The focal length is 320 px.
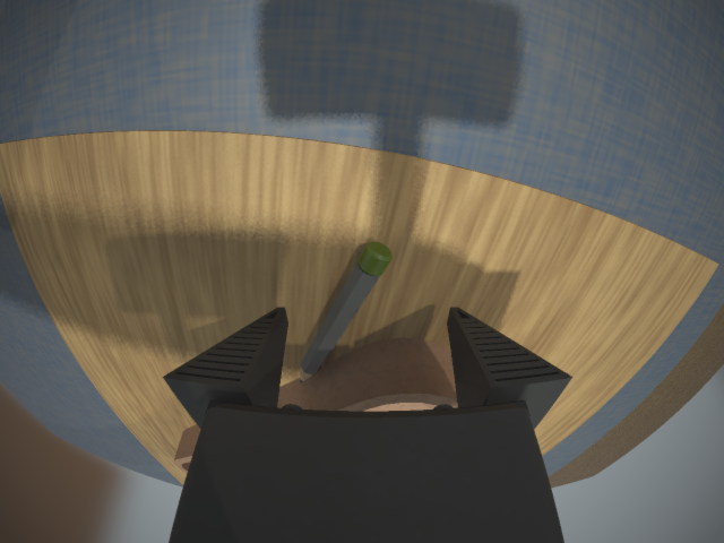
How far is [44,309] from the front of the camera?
0.14 metres

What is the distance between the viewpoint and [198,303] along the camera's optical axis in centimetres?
12.8

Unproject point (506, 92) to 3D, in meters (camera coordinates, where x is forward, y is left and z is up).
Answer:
(0.078, -0.042, 0.053)

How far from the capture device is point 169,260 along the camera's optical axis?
0.375 feet

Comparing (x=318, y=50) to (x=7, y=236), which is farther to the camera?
(x=7, y=236)

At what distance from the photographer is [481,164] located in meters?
0.09

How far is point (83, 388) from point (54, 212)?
0.652ft

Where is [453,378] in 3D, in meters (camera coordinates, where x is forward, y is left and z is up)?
(0.129, -0.039, -0.046)

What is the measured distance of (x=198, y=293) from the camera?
124 mm

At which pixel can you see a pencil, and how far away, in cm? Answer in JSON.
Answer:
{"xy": [346, 306], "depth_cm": 11.4}

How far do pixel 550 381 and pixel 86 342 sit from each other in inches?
9.58

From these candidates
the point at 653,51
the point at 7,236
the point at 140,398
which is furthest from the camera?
the point at 140,398

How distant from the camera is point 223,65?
0.244 feet

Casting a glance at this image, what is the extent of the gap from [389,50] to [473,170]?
44 millimetres

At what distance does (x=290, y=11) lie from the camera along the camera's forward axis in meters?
0.07

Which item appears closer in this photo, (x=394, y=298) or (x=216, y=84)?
(x=216, y=84)

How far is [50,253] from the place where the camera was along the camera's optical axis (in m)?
0.11

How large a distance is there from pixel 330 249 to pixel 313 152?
1.36 inches
